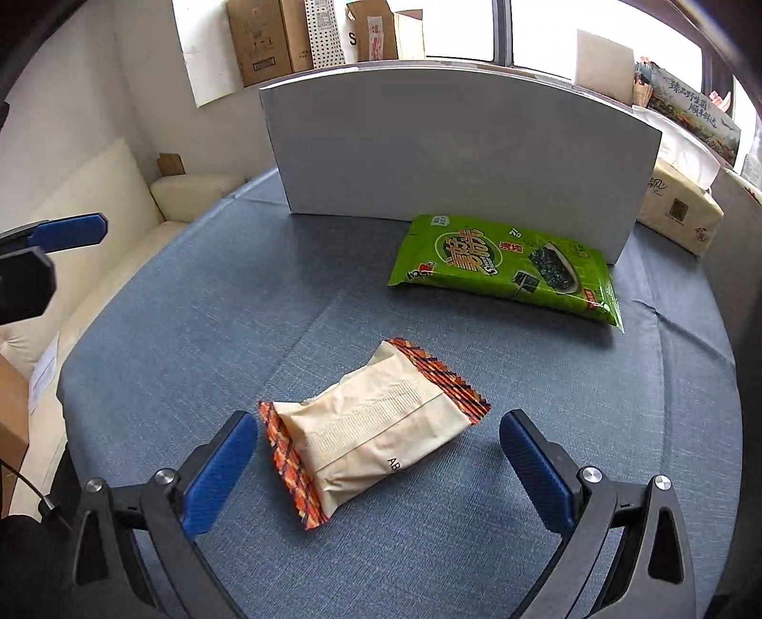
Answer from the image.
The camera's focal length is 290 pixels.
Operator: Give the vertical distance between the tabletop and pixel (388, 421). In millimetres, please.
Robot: 18
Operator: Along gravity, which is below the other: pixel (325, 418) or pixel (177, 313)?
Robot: pixel (177, 313)
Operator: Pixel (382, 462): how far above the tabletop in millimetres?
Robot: 15
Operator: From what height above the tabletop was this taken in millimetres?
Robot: 124
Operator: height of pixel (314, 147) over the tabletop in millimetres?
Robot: 63
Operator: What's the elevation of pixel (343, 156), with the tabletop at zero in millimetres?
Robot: 54
